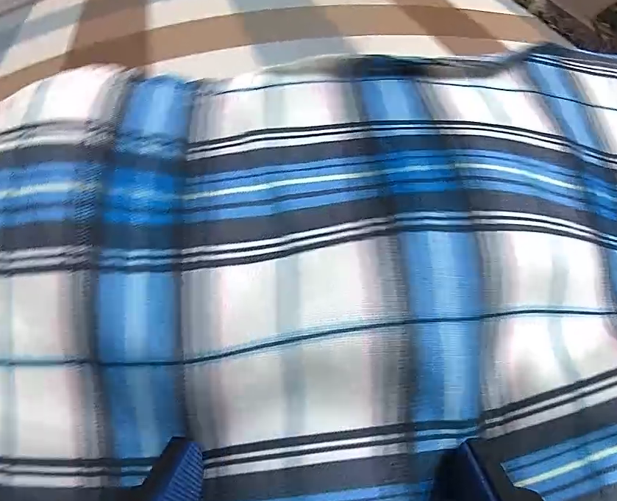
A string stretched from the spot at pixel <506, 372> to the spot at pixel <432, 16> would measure 32.5cm.
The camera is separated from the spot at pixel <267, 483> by 10.1cm.
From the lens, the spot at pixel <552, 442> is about 10.4cm away.
